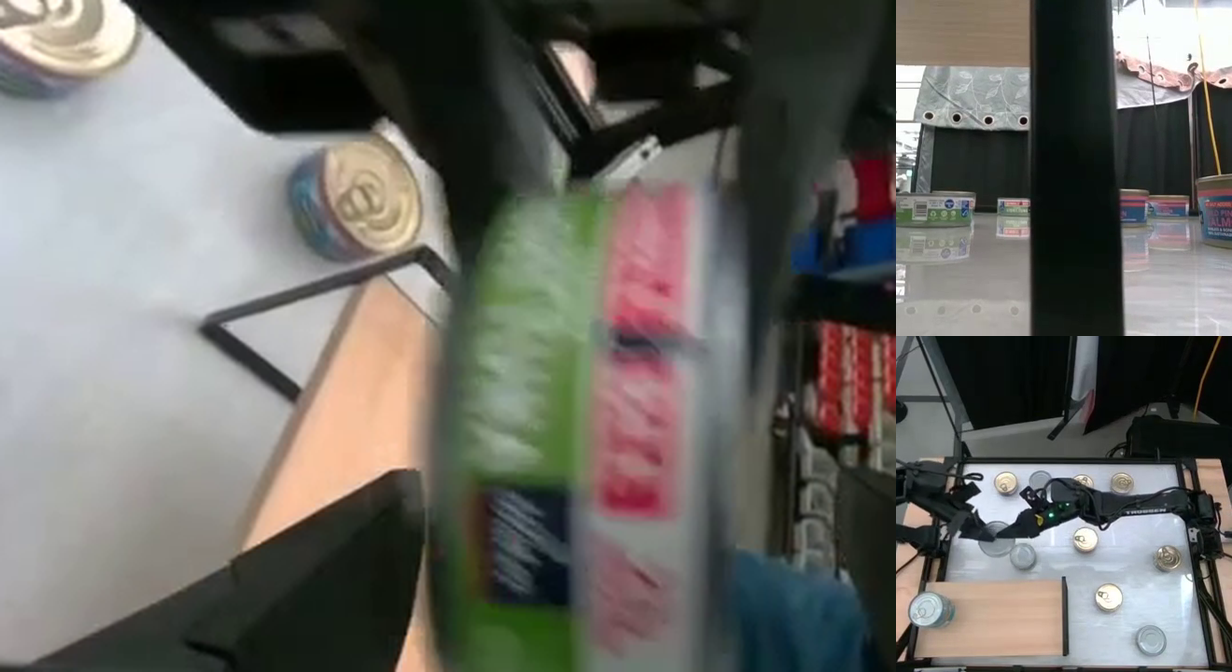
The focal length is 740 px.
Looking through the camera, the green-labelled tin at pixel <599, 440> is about 0.081 m away.
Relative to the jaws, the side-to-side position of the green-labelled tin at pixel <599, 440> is 0.006 m left.
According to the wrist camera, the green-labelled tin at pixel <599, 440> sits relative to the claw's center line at 0.021 m up.
